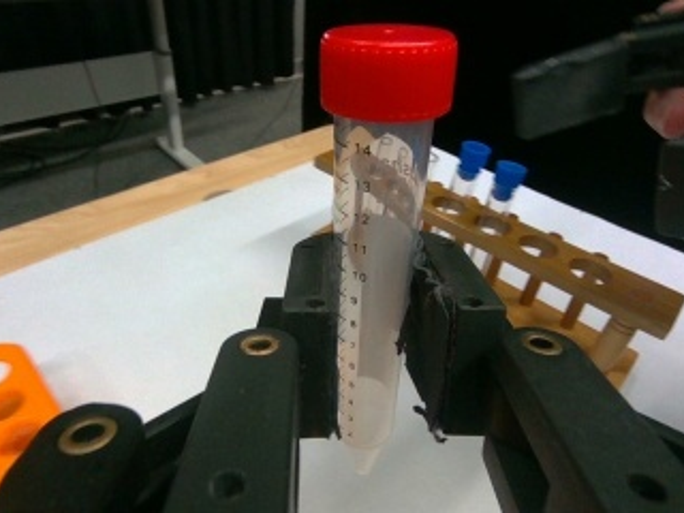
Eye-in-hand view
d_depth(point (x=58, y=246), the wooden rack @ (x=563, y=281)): 14.9 centimeters
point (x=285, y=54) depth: 252.3 centimeters
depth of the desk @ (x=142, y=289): 33.9 centimeters
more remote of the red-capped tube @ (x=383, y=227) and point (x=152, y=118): point (x=152, y=118)
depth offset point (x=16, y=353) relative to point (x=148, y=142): -169.4 centimeters
